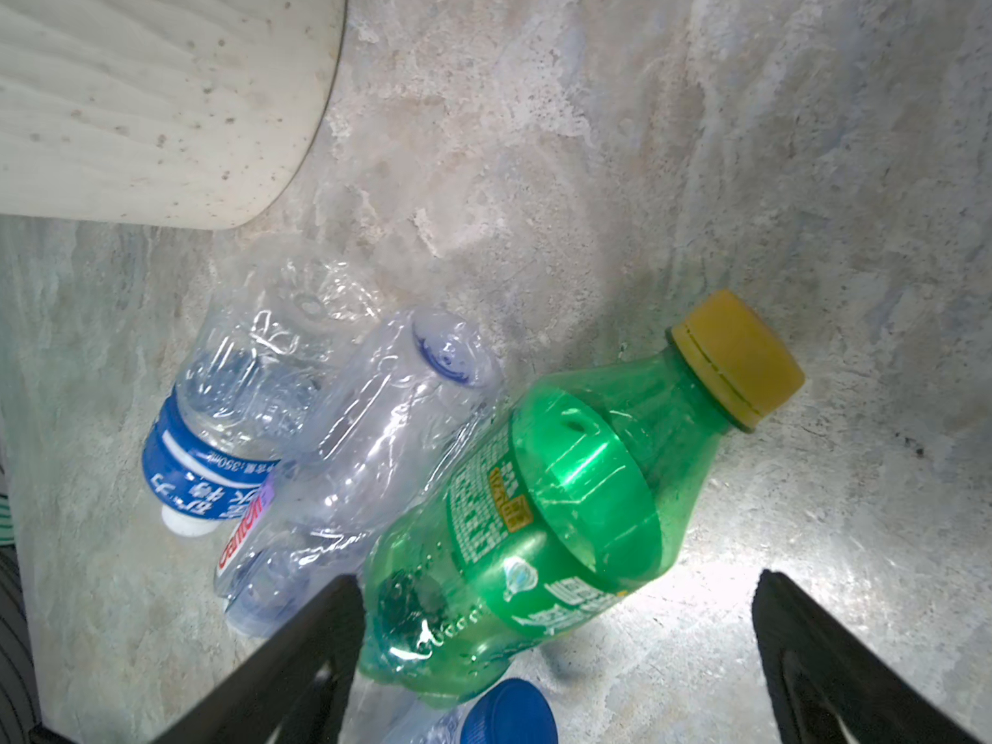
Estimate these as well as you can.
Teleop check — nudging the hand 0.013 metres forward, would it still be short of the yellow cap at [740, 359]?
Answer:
yep
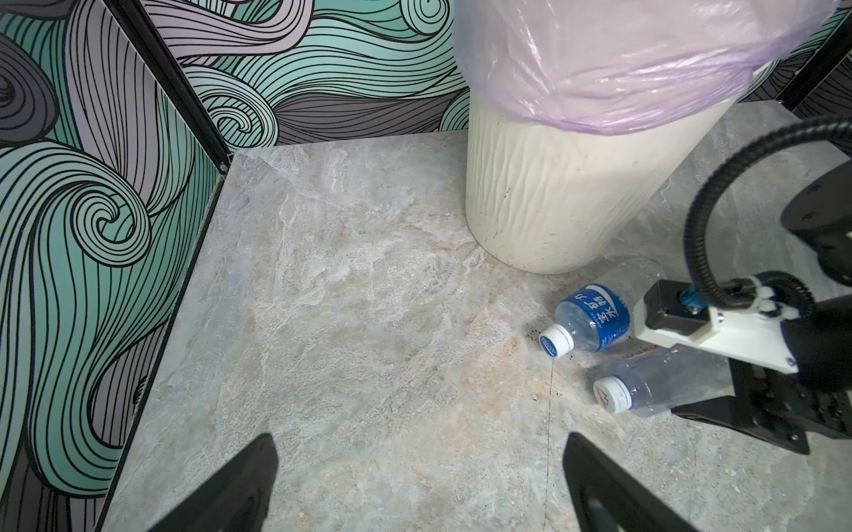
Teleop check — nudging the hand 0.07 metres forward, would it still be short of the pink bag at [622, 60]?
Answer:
yep
